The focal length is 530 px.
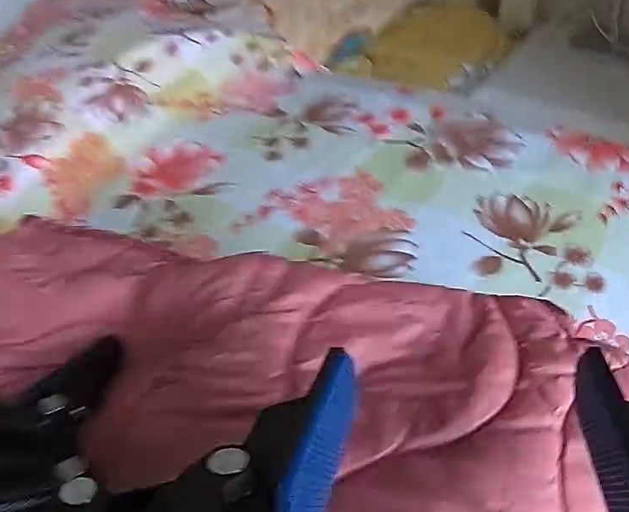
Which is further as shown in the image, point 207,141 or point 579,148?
point 207,141

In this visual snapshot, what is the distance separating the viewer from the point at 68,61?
1.573 feet

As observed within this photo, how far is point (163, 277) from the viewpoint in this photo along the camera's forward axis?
215 mm

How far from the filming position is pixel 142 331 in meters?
0.198

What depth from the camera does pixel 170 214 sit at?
36.6 centimetres

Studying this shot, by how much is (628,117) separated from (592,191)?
1.405 feet

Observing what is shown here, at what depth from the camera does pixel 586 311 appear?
255 millimetres

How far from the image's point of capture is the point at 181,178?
395 mm

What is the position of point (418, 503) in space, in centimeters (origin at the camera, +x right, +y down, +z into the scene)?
(2.1, 5.7, 11.0)

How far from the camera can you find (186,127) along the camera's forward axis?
44.2 centimetres

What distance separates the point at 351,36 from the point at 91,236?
721 millimetres

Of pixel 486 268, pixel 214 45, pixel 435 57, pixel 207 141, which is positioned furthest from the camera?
pixel 435 57

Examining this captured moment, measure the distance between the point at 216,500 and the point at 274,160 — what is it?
0.341 metres

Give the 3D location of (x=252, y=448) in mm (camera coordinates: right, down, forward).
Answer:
(-12, 32, 85)

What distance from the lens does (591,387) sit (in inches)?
3.62

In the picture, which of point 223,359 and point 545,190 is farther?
point 545,190

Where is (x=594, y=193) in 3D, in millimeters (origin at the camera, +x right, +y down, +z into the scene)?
(187, -42, 317)

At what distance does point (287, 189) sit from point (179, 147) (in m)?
0.121

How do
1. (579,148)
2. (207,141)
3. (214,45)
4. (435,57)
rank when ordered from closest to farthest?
(579,148), (207,141), (214,45), (435,57)

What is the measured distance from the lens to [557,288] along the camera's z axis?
0.882ft

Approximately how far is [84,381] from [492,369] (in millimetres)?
138

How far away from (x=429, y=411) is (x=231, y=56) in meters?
0.441
